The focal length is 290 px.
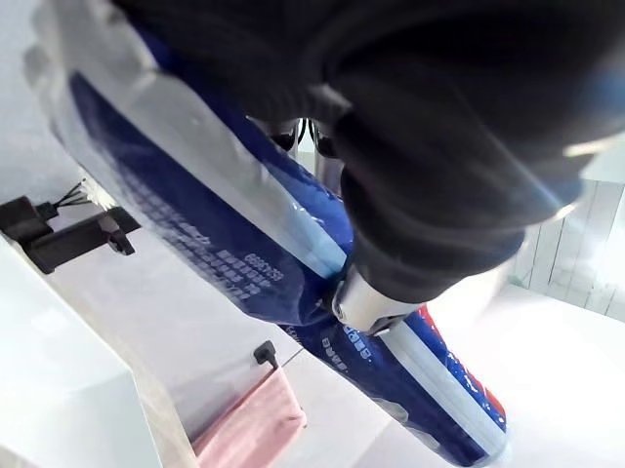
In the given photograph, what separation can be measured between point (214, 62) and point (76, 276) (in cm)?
58.6

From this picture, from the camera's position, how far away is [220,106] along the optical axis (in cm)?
6.9

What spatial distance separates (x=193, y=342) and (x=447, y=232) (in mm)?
733

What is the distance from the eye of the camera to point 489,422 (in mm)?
126

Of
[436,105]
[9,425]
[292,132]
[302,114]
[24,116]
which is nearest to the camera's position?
[436,105]

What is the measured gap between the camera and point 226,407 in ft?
2.672

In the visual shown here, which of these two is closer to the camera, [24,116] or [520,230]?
[520,230]

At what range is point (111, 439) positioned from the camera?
333 mm

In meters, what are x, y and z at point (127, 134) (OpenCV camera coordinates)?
(-0.043, -0.025, 0.066)

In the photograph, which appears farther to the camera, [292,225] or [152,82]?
[292,225]

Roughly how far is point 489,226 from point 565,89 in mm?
28

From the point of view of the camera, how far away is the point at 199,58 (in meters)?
0.062

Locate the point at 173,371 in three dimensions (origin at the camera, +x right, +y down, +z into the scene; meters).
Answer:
(-0.335, 0.293, 0.673)

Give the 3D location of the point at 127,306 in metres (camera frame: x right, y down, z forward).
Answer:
(-0.367, 0.120, 0.563)

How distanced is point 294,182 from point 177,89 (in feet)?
0.122

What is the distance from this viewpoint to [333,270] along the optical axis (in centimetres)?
9.6

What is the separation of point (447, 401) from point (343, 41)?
5.09 inches

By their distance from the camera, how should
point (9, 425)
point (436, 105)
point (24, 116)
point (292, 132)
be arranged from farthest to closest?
point (24, 116) > point (9, 425) > point (292, 132) > point (436, 105)

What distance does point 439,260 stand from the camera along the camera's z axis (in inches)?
2.86

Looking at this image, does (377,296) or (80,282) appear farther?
(80,282)

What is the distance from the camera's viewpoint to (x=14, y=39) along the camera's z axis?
363 mm

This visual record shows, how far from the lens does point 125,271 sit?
541 millimetres
